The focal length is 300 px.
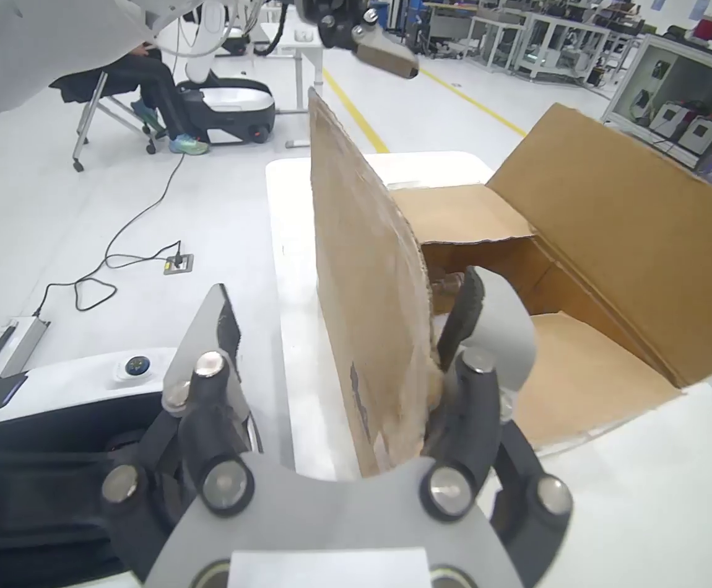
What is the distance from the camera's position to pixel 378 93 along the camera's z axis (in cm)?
303.2

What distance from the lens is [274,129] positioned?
223.3 centimetres

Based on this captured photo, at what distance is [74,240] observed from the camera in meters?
1.305

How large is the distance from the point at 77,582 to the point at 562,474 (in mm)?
741

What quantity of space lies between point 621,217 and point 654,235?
0.034m

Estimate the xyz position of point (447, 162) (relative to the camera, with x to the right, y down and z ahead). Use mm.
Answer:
(245, -356, 805)

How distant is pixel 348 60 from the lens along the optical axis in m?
3.908

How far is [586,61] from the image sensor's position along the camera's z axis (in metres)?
3.819

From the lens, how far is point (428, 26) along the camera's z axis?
4266mm

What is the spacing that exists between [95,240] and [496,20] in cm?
541.9

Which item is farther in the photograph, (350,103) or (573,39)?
(573,39)

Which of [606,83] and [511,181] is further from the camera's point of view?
[606,83]

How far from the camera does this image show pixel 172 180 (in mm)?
1691

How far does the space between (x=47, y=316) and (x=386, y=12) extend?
264.68 inches

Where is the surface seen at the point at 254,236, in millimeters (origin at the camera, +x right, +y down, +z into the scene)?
(-509, -272, 1431)

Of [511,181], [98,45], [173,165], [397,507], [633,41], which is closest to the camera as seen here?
[397,507]

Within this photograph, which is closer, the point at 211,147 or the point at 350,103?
the point at 211,147

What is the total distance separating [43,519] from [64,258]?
3.994ft

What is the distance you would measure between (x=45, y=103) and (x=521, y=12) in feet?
18.301

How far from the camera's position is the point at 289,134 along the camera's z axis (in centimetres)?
220.5

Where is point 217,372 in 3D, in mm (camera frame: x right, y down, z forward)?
(-39, 22, 82)

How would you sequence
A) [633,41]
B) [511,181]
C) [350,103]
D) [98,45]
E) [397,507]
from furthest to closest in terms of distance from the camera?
[633,41], [350,103], [511,181], [98,45], [397,507]

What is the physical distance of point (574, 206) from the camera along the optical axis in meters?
0.313
